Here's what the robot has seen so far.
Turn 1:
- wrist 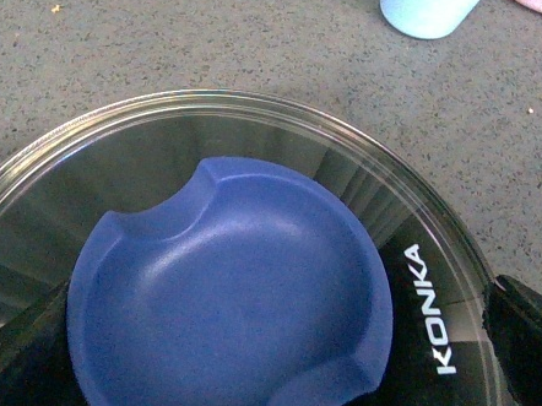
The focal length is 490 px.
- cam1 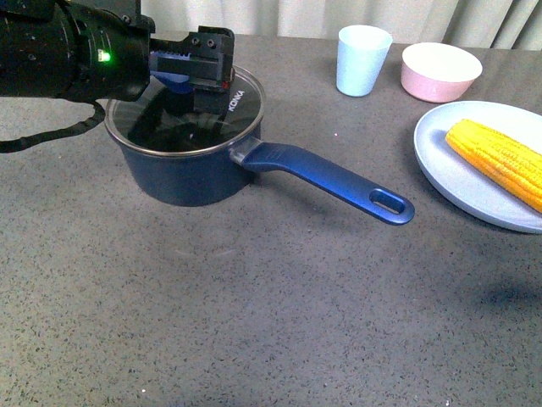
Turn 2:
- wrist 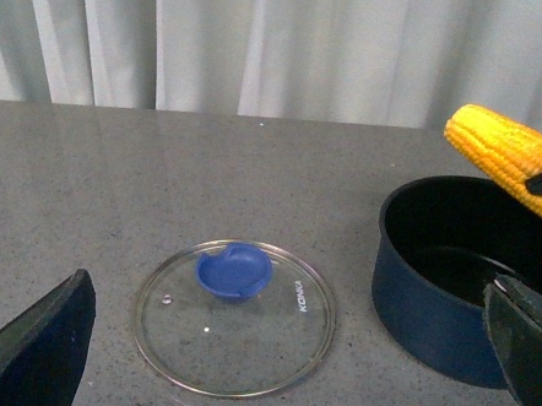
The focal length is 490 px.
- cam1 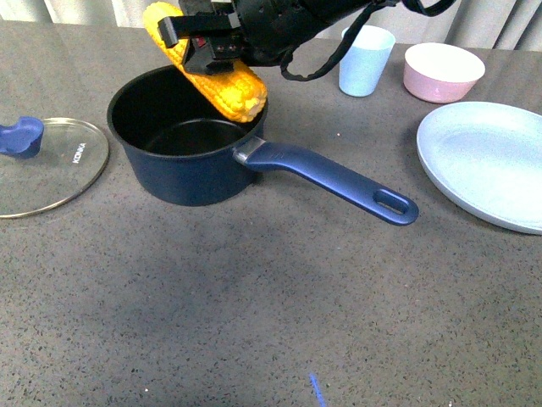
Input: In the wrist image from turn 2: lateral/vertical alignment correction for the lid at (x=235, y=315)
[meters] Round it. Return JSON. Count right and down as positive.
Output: {"right_m": -0.01, "down_m": 0.23}
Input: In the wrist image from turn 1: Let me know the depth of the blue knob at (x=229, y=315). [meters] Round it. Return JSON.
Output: {"value_m": 0.10}
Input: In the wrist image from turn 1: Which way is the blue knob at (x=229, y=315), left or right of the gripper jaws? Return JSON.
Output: {"value": "left"}
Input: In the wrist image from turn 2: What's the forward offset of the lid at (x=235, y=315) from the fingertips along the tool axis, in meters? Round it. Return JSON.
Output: {"value_m": 0.23}
